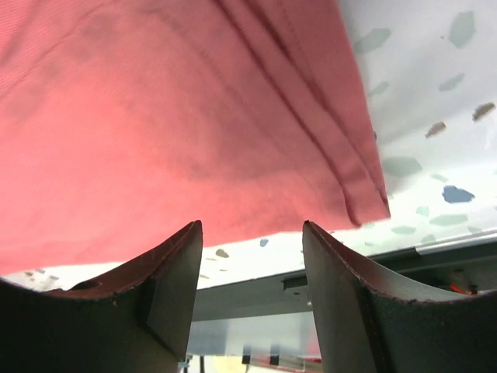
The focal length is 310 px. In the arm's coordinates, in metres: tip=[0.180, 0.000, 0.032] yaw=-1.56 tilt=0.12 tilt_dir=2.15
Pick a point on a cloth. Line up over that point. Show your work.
Cloth: at (154, 116)
Spot straight below the gripper: (256, 186)
Offset right in the picture ~ -0.045 m
Offset up in the picture ~ 0.045 m
Picture right, in the arm's axes = (cos(yaw), sin(yaw)) = (cos(-1.56), sin(-1.56)) = (0.011, -1.000)
Picture up, in the arm's axes = (-sin(yaw), cos(yaw)) = (1.000, 0.011)
Move = offset right * picture right + offset up * picture up = -0.045 * (0.011, -1.000) + 0.045 * (1.000, 0.011) = (0.045, 0.045) m
Target = tip + move = (0.180, 0.000) + (0.045, 0.045) = (0.225, 0.045) m
Length of the move = sqrt(0.045**2 + 0.045**2) = 0.064 m
Lined up to begin with (within 0.02 m)? 0.064 >= 0.02, so no
